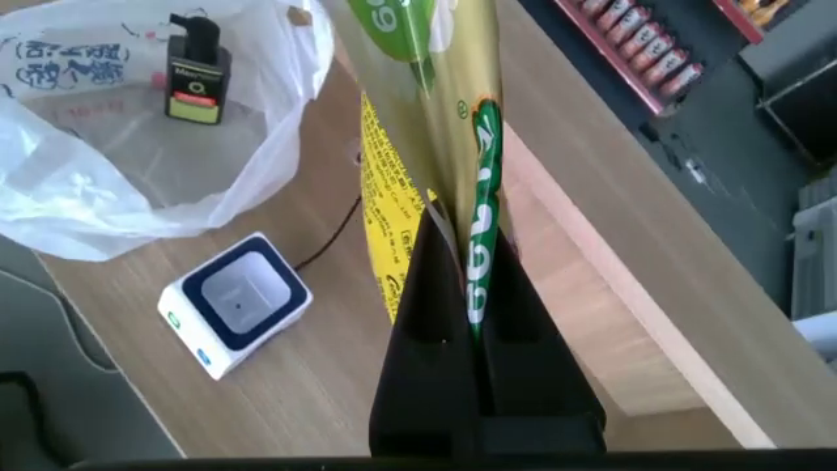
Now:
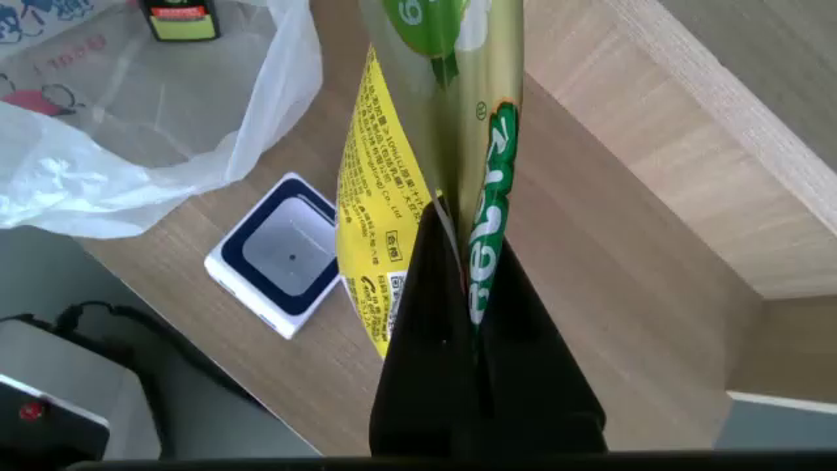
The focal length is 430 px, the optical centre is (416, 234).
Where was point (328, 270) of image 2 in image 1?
[269, 321]
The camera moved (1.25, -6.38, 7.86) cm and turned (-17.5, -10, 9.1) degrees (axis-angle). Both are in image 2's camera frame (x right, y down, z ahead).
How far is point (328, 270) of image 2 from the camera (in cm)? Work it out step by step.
Match in image 1: (269, 321)
Lens distortion: small
Without the rotation = (269, 321) rotated by (17.5, 10, -9.1) degrees = (356, 203)
Disparity in y = 203 − 270 = -67 px
Pixels from centre = 203 − 234 = -31 px
Depth = (focal length × move down − pixels from centre × move ahead) ÷ disparity = (430 × (-6.38) − (-31) × 7.86) ÷ (-67) = (-2743.4 − (-243.66)) ÷ (-67) = -2499.74 ÷ (-67) = 37.3 cm
